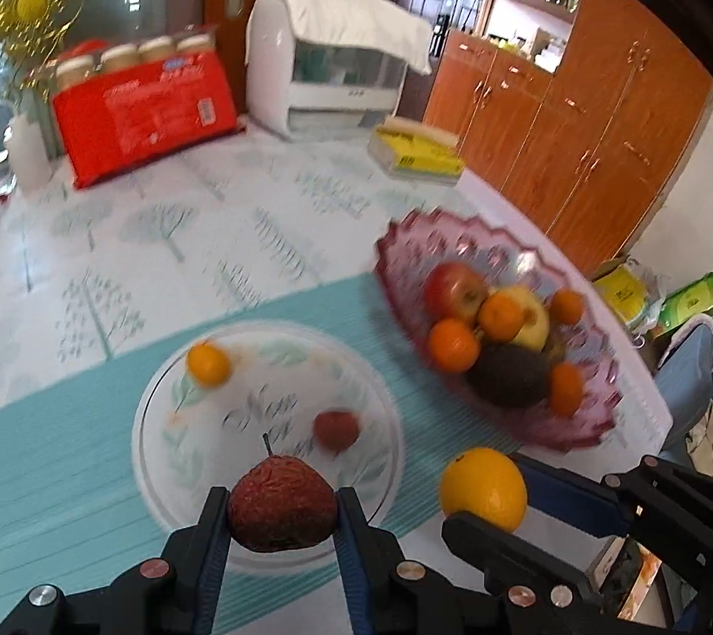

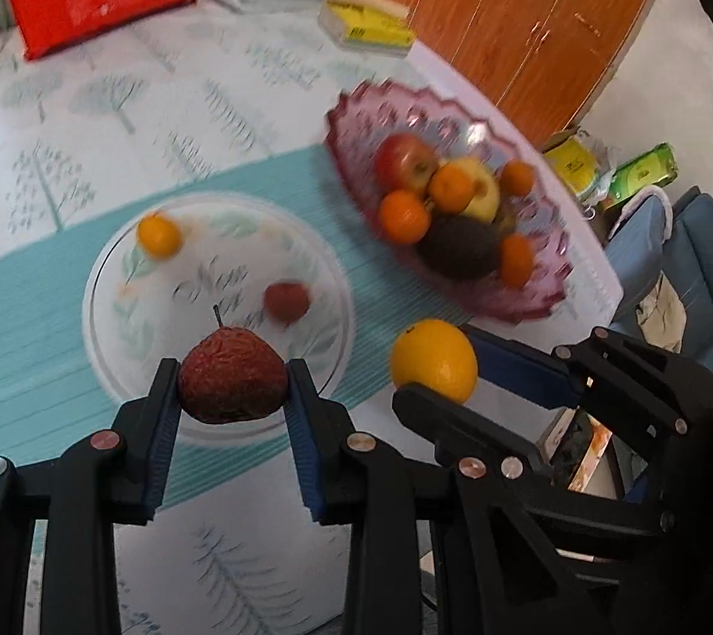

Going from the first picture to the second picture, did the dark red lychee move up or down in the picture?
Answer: up
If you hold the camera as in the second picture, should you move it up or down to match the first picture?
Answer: up
